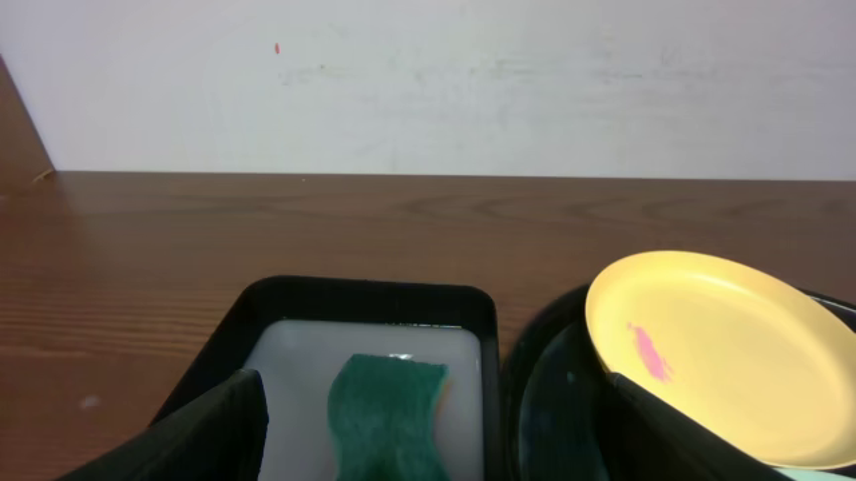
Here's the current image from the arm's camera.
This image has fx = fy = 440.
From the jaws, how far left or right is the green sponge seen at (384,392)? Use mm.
27 millimeters to the left
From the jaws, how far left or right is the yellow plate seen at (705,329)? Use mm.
211 millimeters to the right
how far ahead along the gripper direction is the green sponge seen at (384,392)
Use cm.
12.0 centimeters
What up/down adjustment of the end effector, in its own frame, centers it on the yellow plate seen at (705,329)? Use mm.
135 millimeters down
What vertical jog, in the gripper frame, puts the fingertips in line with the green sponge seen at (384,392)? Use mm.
121 millimeters down
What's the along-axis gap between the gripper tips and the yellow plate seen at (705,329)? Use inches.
7.8 inches
